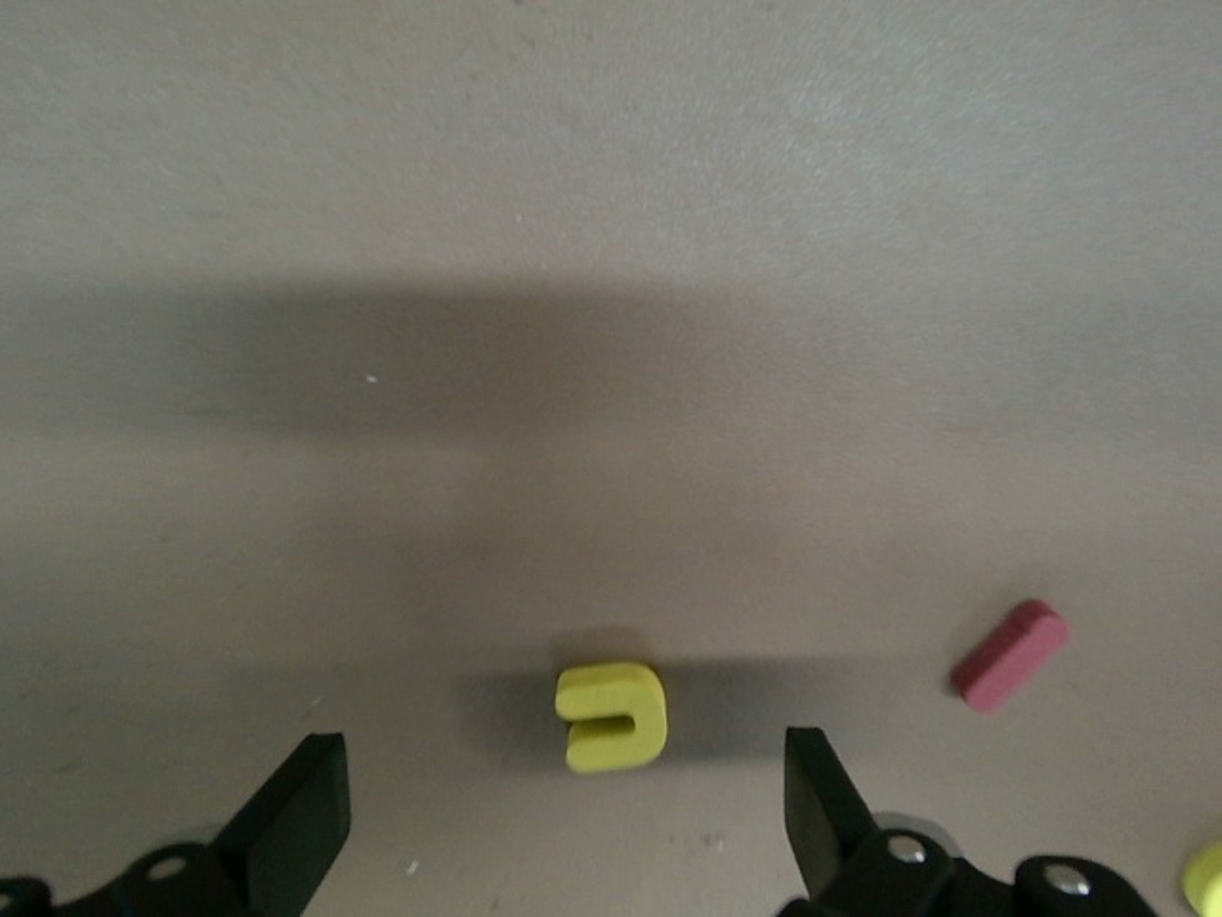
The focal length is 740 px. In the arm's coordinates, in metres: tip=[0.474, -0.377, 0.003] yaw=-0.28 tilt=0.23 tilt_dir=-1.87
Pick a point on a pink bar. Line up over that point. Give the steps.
Pink bar: at (1033, 631)
Where the gripper would land: (572, 728)
Offset right in the picture ≈ 0.105 m
Offset up in the picture ≈ 0.022 m
Picture right, in the arm's axes = (cos(yaw), sin(yaw)) = (cos(-0.28), sin(-0.28)) = (0.961, -0.276)
Picture up, in the arm's axes = (-sin(yaw), cos(yaw)) = (0.276, 0.961)
Move = offset right × picture right + offset up × picture up = 0.105 × (0.961, -0.276) + 0.022 × (0.276, 0.961) = (0.107, -0.008) m
Goal = tip + move = (0.474, -0.377) + (0.107, -0.008) = (0.581, -0.385) m
Length of the move = √(0.107² + (-0.008)²) = 0.107 m
Lined up before moving (within 0.02 m)? 0.107 ≥ 0.02, so no
